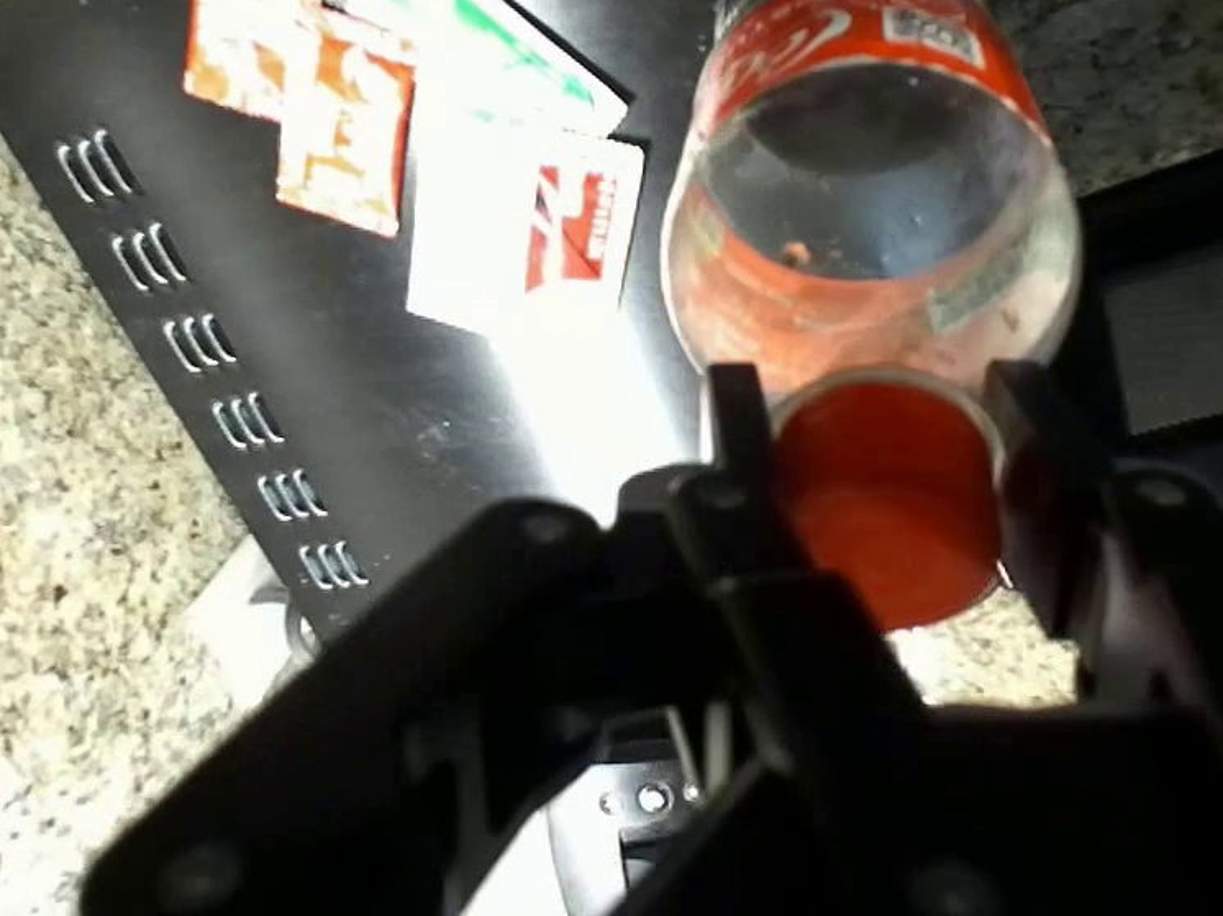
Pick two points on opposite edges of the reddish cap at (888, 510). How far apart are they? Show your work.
Physical size ≈ 3.2 cm
Opposite edges: (877, 370), (899, 628)
Size in the image = √((899 − 877)² + (628 − 370)²) = 259 px
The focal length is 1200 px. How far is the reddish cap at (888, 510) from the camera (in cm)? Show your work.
Depth = focal length × physical size ÷ size in the image = 1200 × 3.2 ÷ 259 = 14.8 cm
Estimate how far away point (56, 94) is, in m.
0.449
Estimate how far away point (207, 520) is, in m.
0.645
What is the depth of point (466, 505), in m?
0.507
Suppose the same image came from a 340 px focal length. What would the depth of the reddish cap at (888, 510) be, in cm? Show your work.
Depth = focal length × physical size ÷ size in the image = 340 × 3.2 ÷ 259 = 4.2 cm
